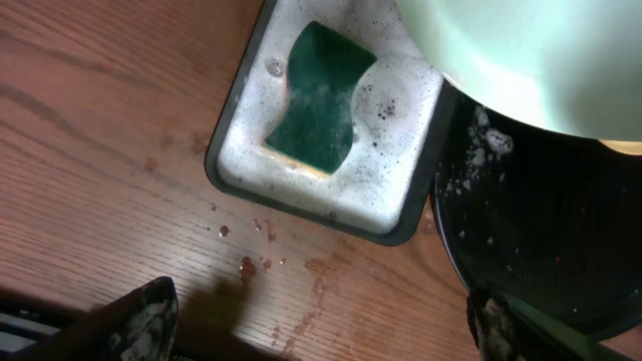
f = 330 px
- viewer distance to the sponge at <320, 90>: 0.277 m
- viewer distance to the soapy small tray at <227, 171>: 0.282 m
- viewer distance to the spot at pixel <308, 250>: 0.310 m
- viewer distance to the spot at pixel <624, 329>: 0.364 m
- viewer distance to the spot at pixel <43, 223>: 0.266 m
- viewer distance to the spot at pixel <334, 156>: 0.283 m
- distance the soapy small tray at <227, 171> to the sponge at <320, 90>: 0.106 m
